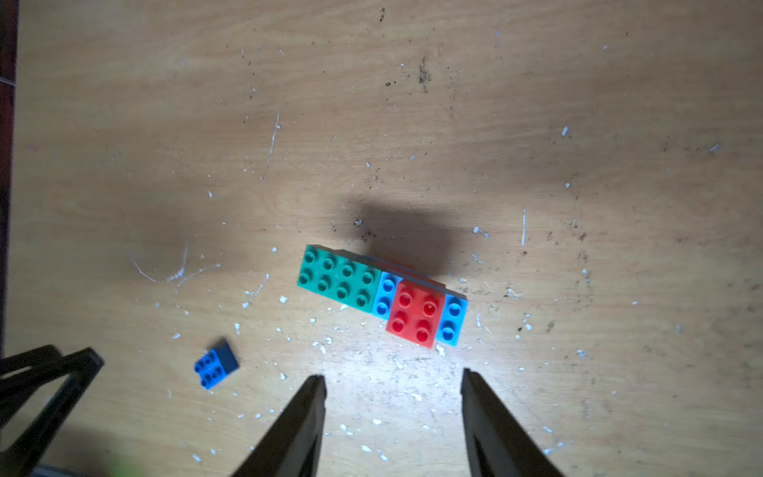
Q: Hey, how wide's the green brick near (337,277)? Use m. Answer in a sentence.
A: The width across the green brick near (337,277) works out to 0.03 m.
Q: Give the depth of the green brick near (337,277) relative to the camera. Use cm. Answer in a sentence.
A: Seen from the camera, the green brick near (337,277) lies at a depth of 20 cm.
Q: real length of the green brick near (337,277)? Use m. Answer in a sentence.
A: Based on the photo, the length of the green brick near (337,277) is estimated at 0.06 m.
